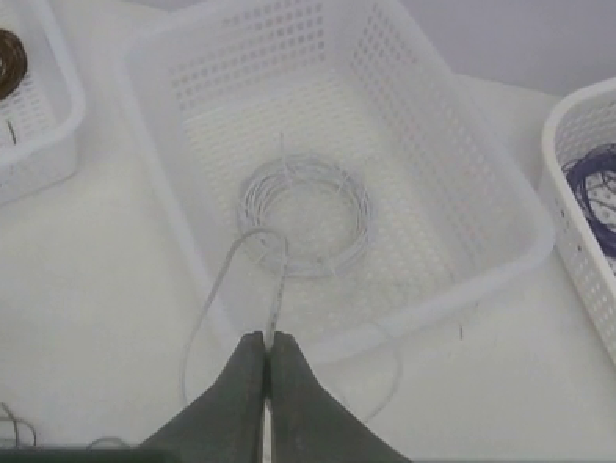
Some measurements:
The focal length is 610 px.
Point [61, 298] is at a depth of 54.8 cm.
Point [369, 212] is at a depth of 58.3 cm.
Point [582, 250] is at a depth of 49.6 cm.
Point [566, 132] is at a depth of 57.2 cm.
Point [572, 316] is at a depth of 54.5 cm.
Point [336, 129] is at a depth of 63.5 cm.
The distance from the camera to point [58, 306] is 54.4 cm.
